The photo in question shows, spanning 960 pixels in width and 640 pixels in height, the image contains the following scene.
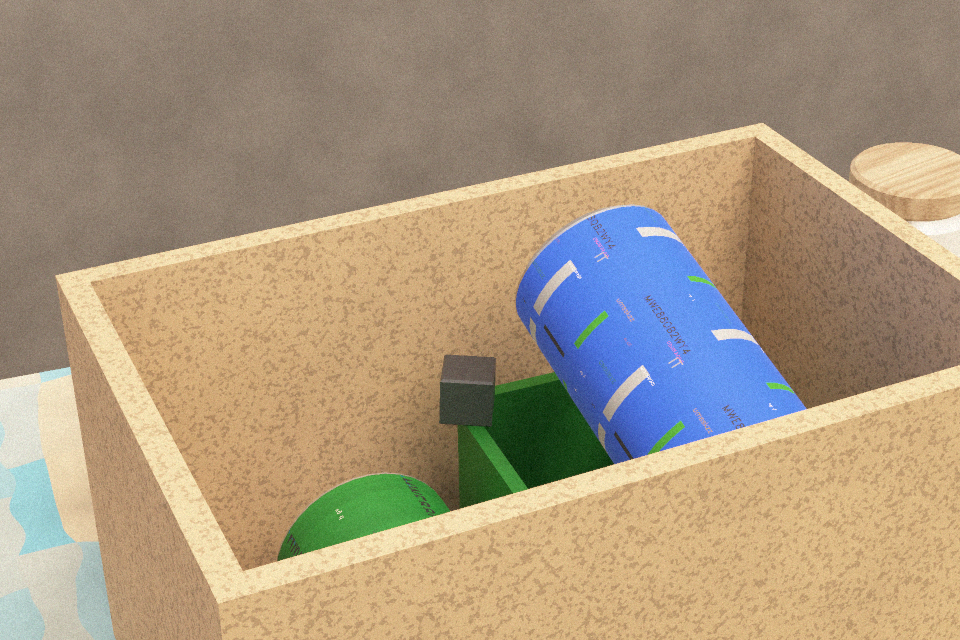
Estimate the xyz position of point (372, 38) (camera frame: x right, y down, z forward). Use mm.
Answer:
(-74, -193, 1174)

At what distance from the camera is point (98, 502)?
2.142ft

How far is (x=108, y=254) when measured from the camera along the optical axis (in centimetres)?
118.8

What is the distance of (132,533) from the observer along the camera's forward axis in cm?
58.5

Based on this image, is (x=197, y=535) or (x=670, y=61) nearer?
(x=197, y=535)

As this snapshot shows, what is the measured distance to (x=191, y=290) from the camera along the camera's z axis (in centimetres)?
63.3

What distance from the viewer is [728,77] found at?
128.5 cm

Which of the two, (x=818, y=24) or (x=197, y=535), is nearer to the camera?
(x=197, y=535)

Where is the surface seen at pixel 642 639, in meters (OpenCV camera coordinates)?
(0.051, 0.101, 0.541)

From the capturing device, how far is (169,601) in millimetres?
542

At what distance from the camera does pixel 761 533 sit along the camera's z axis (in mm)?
541

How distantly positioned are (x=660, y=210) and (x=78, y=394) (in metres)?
0.247

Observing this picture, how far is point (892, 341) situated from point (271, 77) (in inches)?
24.27

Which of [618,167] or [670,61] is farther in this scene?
[670,61]

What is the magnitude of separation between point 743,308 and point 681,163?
85 mm

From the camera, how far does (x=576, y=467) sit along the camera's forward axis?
0.723m

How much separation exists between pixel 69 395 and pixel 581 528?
1.399 feet
